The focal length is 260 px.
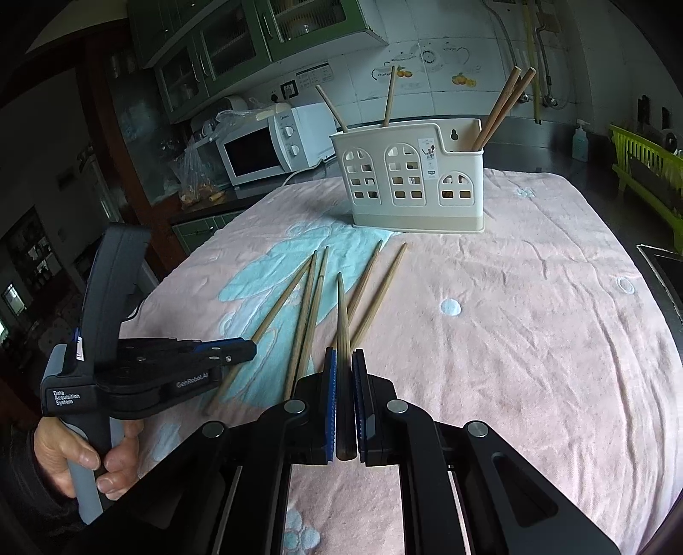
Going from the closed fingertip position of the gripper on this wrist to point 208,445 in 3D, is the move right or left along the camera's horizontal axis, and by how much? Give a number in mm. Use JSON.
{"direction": "left", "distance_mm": 39}

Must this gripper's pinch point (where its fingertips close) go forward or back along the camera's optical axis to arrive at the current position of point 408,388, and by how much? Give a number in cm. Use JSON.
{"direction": "forward", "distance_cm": 4.7}

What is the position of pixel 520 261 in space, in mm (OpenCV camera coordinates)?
(198, -32, 240)

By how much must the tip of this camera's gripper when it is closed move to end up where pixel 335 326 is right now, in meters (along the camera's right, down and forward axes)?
(-0.006, -0.003, 0.114)

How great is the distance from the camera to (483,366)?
17.0 cm

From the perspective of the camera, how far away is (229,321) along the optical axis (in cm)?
28.9

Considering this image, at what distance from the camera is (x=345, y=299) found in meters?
0.268

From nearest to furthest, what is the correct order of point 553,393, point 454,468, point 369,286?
1. point 454,468
2. point 553,393
3. point 369,286

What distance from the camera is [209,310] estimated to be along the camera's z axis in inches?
12.39

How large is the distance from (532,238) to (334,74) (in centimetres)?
111.4

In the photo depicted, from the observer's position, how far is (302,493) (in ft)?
0.430

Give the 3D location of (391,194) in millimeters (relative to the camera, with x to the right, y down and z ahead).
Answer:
(66, -125, 322)

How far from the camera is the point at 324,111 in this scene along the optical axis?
0.897 metres

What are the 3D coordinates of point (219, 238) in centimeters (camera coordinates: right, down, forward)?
(-26.0, -11.1, 51.5)

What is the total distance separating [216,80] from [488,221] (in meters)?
1.159

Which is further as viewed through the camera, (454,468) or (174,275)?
(174,275)

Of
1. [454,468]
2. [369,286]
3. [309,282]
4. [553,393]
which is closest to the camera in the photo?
[454,468]

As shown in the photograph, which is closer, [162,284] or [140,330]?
[140,330]

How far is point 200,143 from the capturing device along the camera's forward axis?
1024 millimetres

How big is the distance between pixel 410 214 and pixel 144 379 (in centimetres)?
33.0

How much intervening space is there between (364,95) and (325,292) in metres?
1.060

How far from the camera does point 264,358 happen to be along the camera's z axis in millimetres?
234

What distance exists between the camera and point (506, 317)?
196 millimetres

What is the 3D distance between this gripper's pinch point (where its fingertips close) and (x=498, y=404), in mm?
115

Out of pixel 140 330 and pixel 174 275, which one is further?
pixel 174 275

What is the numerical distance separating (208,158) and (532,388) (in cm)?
144.7

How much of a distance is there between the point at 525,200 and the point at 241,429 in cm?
48.4
